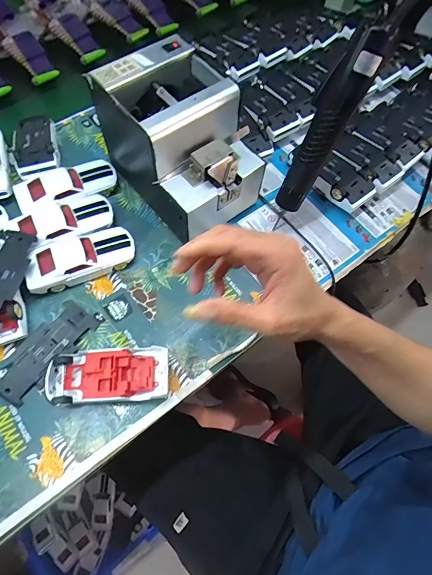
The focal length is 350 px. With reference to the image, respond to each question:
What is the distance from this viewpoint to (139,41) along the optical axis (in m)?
0.63

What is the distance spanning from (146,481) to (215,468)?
107mm

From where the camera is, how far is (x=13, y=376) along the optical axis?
37.9cm

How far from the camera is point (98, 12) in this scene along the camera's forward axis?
25.02 inches

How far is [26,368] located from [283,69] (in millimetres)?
608

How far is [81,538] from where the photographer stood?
886 mm

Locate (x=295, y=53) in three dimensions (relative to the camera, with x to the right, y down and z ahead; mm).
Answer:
(141, -416, 621)

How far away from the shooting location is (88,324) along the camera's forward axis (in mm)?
412

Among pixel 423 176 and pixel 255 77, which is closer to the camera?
pixel 423 176

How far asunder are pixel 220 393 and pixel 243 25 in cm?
88.0

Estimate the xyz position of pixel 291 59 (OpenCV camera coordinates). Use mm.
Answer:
(134, -405, 621)

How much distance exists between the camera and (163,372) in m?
0.37

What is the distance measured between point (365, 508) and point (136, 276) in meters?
0.38

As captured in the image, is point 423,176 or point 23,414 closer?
point 23,414

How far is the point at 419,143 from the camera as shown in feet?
1.70

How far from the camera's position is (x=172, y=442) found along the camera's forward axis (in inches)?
22.17

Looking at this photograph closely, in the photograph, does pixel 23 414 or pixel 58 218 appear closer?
pixel 23 414

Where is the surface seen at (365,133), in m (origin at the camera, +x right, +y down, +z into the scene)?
(0.229, -0.236, 0.535)

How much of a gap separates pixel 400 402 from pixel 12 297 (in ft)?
1.43

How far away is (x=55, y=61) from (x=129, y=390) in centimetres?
62.9

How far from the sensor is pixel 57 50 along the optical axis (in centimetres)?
63.3

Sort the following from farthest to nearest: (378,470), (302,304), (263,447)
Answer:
(263,447) > (378,470) > (302,304)

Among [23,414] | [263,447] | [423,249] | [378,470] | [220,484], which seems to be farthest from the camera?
[423,249]
